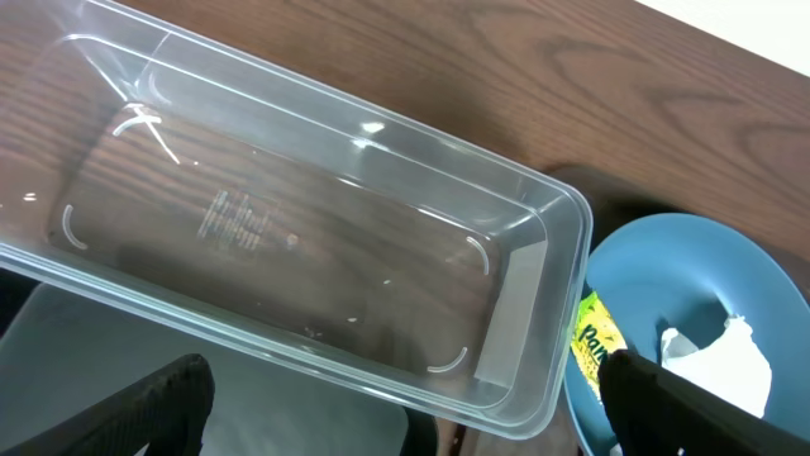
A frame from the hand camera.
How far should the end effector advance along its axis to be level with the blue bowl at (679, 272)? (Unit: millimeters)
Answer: 201 millimeters along the approach axis.
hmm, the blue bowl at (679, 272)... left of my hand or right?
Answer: Confirmed: right.
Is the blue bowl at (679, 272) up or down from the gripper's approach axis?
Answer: You'd move down.
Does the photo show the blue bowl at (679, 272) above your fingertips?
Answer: Yes.
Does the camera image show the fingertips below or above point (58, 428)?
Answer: In the camera image, the fingertips are above point (58, 428).
